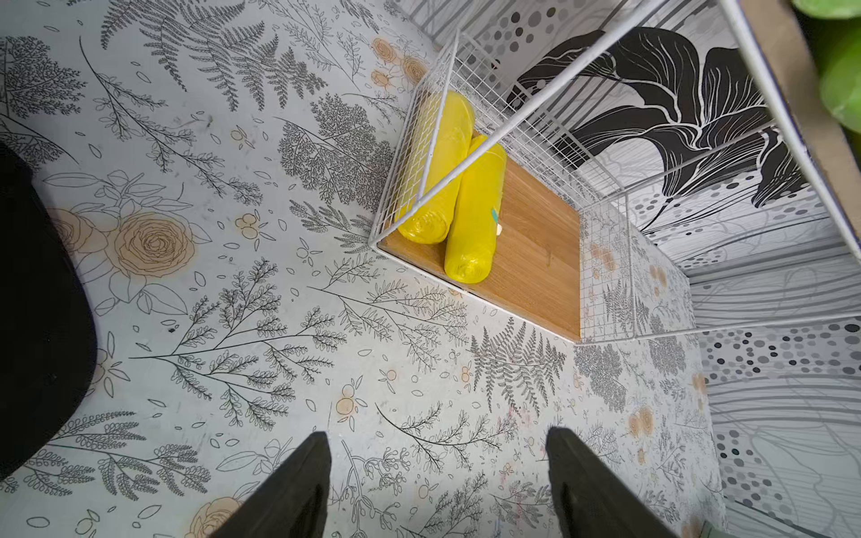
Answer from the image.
### whats the distance gripper tips -> the yellow roll located at (x=471, y=247)
Use cm.
18.2

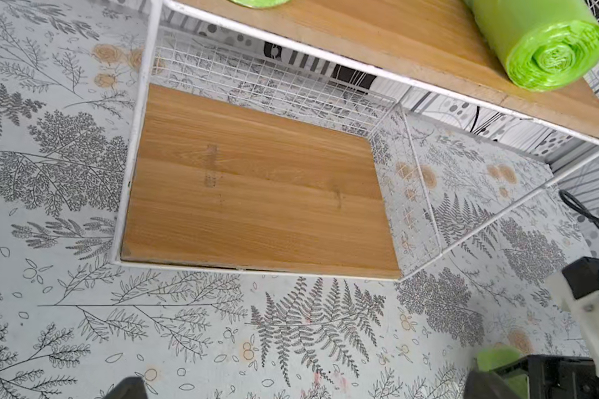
### whats the distance gripper tips -> the bottom board located at (x=254, y=190)
Use cm.
30.5

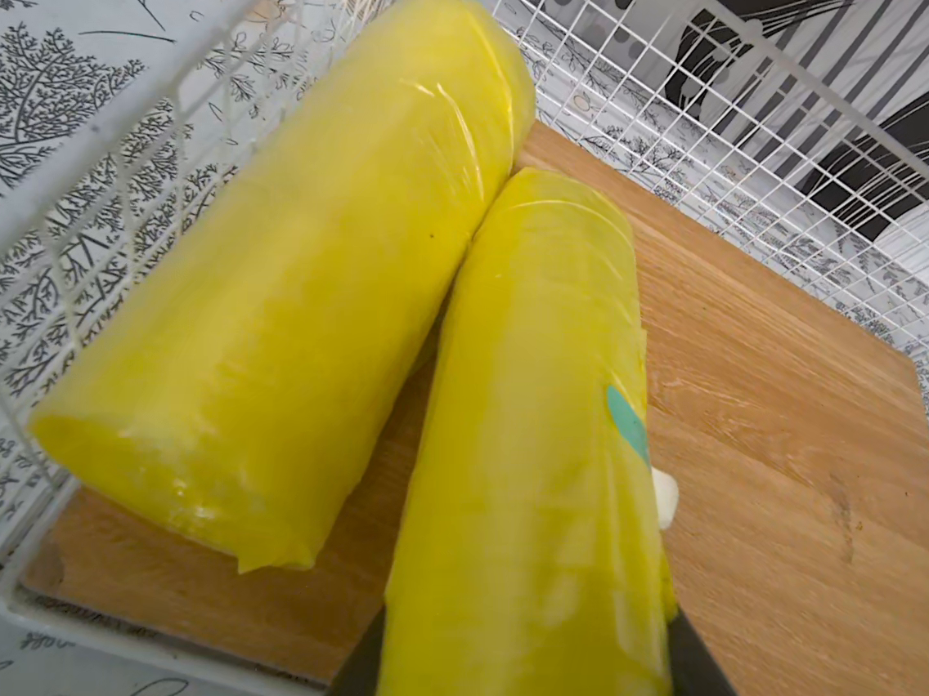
### whats the distance gripper tips -> the bottom board located at (x=812, y=554)
Use cm.
13.9

